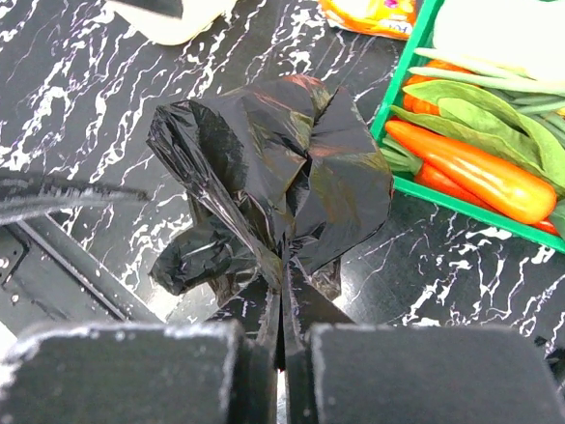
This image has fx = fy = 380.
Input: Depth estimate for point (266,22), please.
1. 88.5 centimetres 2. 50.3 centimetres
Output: 2
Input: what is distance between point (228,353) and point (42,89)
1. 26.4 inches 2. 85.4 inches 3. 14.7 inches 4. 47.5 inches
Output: 1
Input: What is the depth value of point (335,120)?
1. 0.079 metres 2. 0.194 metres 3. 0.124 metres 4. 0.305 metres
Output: 2
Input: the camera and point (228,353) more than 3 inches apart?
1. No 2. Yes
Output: 1
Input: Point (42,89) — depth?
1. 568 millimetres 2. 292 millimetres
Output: 1
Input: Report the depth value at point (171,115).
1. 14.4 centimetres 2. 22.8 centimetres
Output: 1
